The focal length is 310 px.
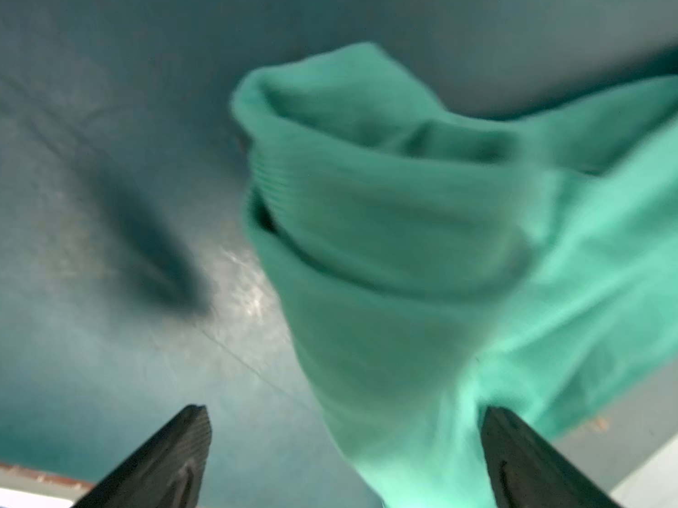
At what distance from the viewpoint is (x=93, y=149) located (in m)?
0.083

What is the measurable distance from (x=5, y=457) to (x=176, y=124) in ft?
0.423

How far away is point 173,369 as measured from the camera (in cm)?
11.9

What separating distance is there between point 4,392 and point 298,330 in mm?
96

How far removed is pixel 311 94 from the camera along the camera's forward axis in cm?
9.0

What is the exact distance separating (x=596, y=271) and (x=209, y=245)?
17.1 centimetres

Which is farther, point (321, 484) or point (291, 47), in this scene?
point (321, 484)

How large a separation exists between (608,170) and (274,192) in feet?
0.451

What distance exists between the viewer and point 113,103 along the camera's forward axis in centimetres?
8.0

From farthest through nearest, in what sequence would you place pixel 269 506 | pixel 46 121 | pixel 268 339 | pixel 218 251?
pixel 269 506 > pixel 268 339 > pixel 218 251 > pixel 46 121

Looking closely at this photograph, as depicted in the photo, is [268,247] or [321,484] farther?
[321,484]

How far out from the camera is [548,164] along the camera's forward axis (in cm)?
11.9

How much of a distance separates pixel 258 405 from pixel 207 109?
4.57 inches

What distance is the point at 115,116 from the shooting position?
81 mm

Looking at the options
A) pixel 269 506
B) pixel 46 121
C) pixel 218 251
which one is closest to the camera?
pixel 46 121

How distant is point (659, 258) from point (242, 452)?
232mm

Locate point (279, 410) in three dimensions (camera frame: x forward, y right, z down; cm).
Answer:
(14.7, -2.8, 7.0)

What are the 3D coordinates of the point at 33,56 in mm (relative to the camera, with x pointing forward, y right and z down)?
(72, -69, -42)

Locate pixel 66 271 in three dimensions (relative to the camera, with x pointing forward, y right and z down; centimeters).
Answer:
(9.3, -8.0, 0.5)

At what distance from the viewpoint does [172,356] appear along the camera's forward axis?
0.116 m

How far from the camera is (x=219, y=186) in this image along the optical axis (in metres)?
0.096

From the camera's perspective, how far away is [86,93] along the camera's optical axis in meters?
0.077

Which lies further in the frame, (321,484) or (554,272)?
(321,484)
